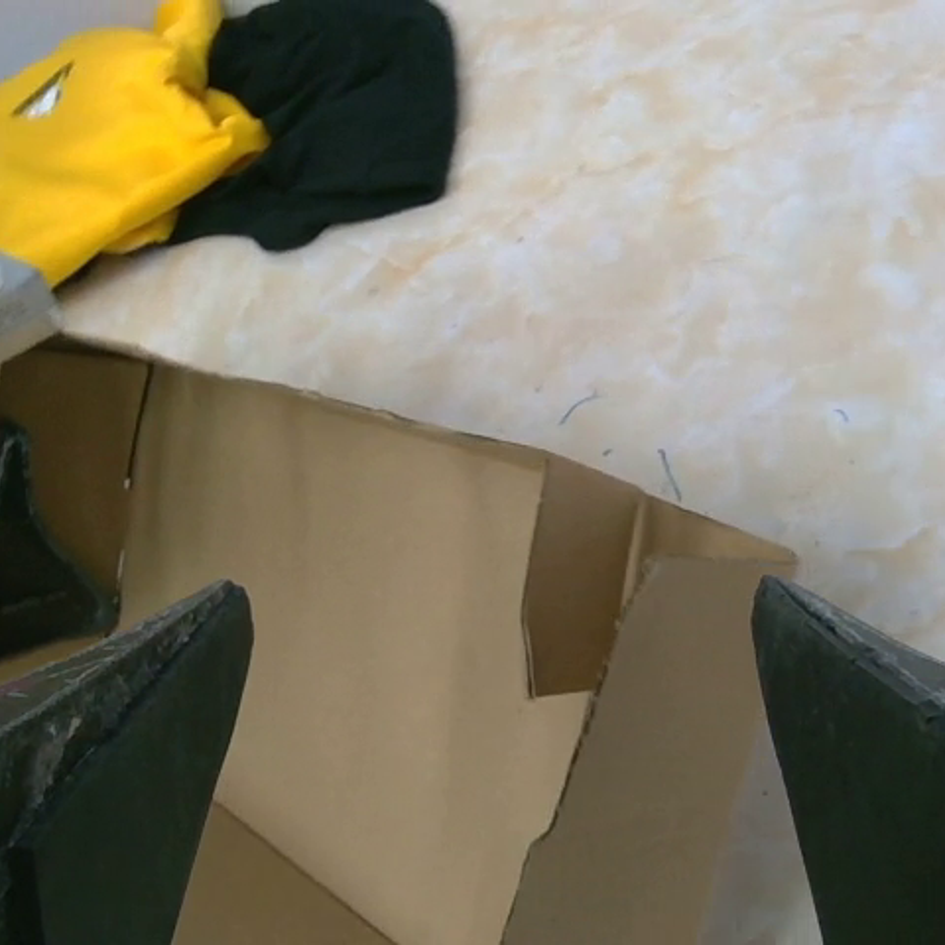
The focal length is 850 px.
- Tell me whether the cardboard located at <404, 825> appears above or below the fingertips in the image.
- In the image, the cardboard located at <404, 825> is below the fingertips.
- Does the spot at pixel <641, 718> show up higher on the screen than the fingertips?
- Nope.
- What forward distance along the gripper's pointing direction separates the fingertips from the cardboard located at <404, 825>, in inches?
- The forward distance from the fingertips along the approach axis to the cardboard located at <404, 825> is 0.8 in.
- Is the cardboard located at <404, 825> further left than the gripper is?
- yep
